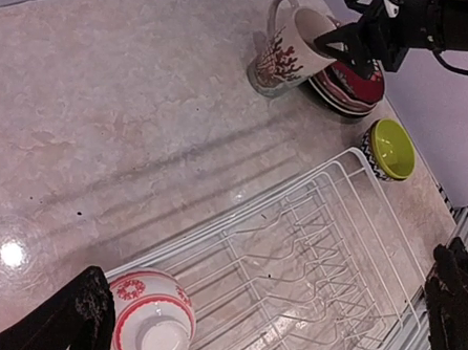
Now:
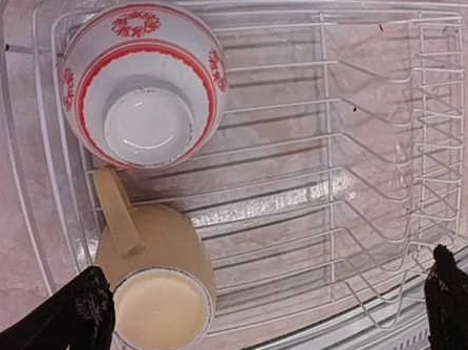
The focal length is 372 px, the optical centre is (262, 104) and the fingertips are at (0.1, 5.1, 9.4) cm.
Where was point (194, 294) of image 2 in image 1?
out of view
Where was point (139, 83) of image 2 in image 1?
[151, 322]
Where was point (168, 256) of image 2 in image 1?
out of view
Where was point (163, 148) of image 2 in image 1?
out of view
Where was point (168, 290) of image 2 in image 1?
out of view
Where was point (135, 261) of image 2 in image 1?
out of view
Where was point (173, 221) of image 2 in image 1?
out of view
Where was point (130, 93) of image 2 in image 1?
[150, 330]
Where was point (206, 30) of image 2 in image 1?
[167, 277]
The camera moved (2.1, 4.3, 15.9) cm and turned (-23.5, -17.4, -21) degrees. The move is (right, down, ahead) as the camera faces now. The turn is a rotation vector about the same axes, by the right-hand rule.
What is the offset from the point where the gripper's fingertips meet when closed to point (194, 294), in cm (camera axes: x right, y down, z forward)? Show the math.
Same point in image 1: out of view, so can't triangulate
Depth: about 16.9 cm
Right of the camera: about -3.4 cm
Down from the camera: about 9.6 cm
From the fingertips = (right, down, depth) - fingertips = (-3.4, 9.6, 16.9) - (0.1, 5.1, 9.4) = (-3.5, 4.5, 7.5) cm
Would the fingertips close on that exact spot? no
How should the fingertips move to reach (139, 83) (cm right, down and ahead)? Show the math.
Same point in image 1: (151, 322)
Lens distortion: too large to triangulate
Depth: about 18.1 cm
Right of the camera: about -6.2 cm
Down from the camera: about -1.1 cm
From the fingertips = (right, down, depth) - fingertips = (-6.2, -1.1, 18.1) - (0.1, 5.1, 9.4) = (-6.3, -6.2, 8.7) cm
Would the fingertips close on that exact spot? no
